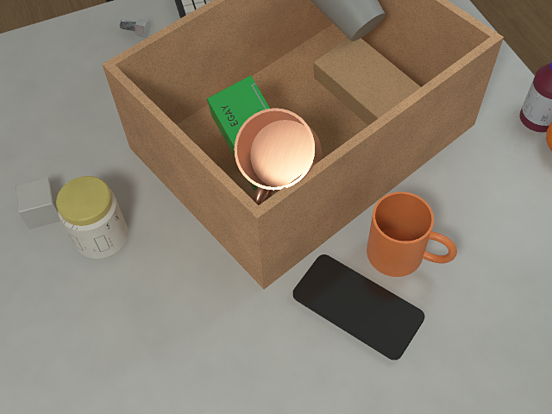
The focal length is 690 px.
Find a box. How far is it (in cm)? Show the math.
Position in the image: (363, 79)
Edges: (342, 102), (383, 56)
Span in the image = sqrt((383 - 342)**2 + (102 - 56)**2) = 62 px
Physical span ~ 8.4 cm
Depth = focal length * physical span / span in the image = 690 * 8.4 / 62 = 93.5 cm
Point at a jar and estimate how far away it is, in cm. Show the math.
Position in the image: (91, 216)
Edges: (76, 178), (107, 256)
Span in the image = sqrt((107 - 76)**2 + (256 - 178)**2) = 84 px
Physical span ~ 10.9 cm
Depth = focal length * physical span / span in the image = 690 * 10.9 / 84 = 89.5 cm
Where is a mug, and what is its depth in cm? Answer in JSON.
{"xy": [275, 151], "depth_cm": 82.2}
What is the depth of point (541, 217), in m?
0.91
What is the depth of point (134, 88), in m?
0.83
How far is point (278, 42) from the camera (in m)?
1.05
